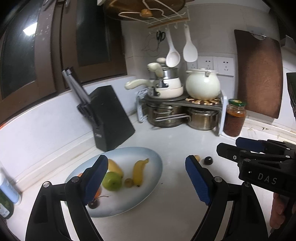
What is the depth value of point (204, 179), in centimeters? Roughly 7.1cm
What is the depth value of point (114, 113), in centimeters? Roughly 39.2cm
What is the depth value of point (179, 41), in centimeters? Roughly 41.1cm
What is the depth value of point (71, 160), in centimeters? Roughly 37.0cm
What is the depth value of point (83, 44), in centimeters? Roughly 36.3cm
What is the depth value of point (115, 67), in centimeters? Roughly 53.3cm
